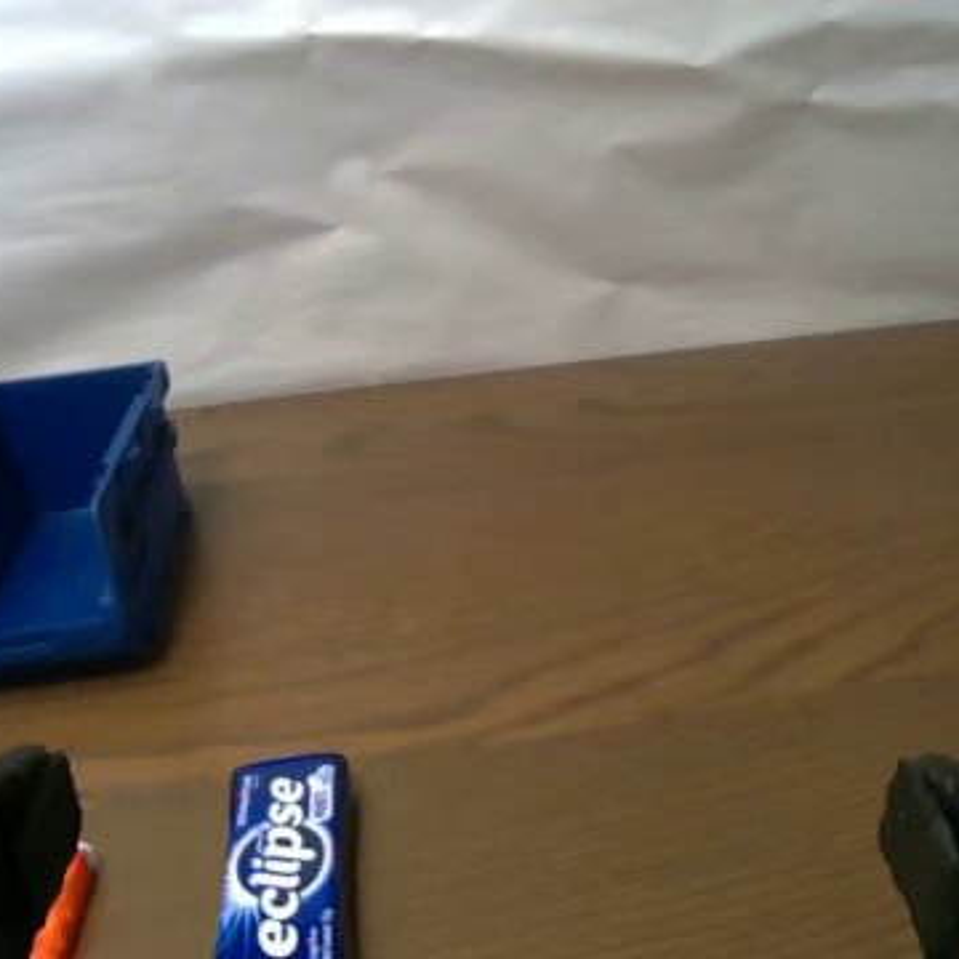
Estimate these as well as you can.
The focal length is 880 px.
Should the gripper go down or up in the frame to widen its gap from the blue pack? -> up
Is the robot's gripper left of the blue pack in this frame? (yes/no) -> no
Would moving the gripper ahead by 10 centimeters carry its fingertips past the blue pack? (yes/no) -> yes
